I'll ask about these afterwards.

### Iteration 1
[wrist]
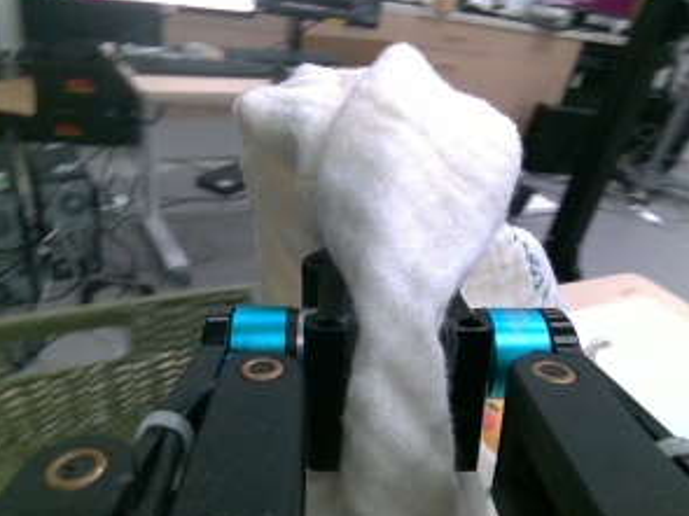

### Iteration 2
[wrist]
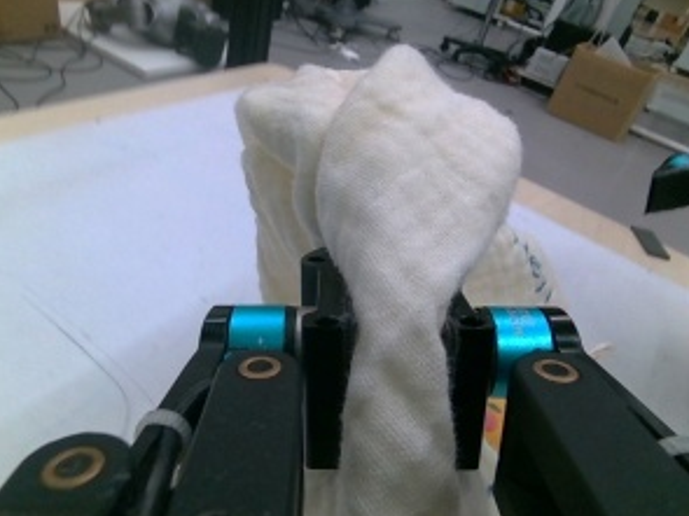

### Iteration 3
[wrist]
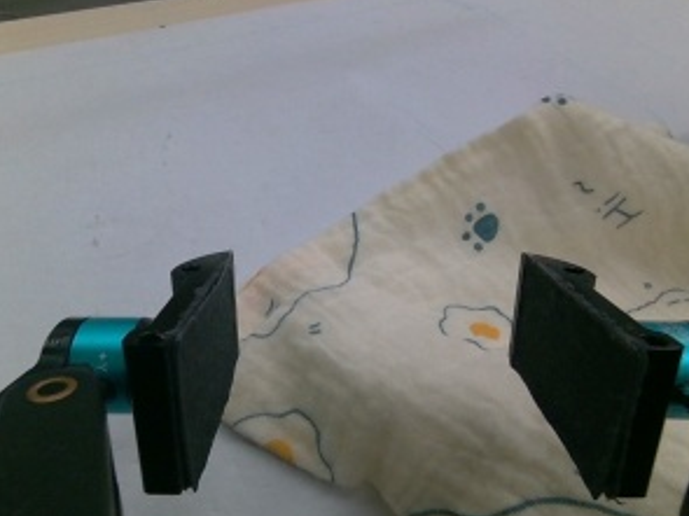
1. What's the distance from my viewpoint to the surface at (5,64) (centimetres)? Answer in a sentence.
I'd estimate 23.1 cm.
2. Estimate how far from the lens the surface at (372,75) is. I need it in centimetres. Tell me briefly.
Somewhere near 26.9 cm.
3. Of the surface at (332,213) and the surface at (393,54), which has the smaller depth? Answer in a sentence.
It looks like the surface at (332,213) is nearer.
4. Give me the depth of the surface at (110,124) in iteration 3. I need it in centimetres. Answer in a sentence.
The depth is 21.4 cm.
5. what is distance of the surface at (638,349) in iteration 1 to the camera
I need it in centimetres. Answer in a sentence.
The surface at (638,349) in iteration 1 sits about 61.9 cm away.
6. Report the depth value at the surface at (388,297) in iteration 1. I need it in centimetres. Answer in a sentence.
It's 8.3 cm away.
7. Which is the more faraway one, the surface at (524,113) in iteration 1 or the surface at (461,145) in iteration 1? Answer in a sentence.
The surface at (524,113) in iteration 1 is the farther one.
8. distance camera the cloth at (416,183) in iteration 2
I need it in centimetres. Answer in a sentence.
It's 8.9 cm away.
